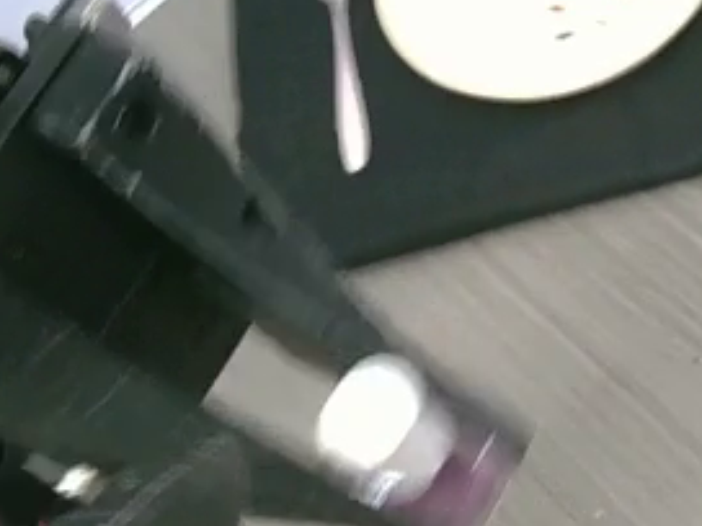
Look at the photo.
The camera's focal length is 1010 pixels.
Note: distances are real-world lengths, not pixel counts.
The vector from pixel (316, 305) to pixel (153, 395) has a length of 37 millimetres.
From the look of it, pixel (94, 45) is 187 millimetres from the camera.
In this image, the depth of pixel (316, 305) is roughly 209 millimetres.
